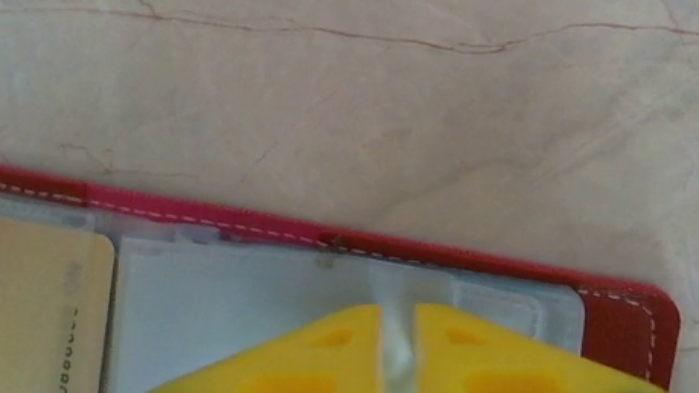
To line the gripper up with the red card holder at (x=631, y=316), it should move 0.037 meters to the right and 0.001 meters up.
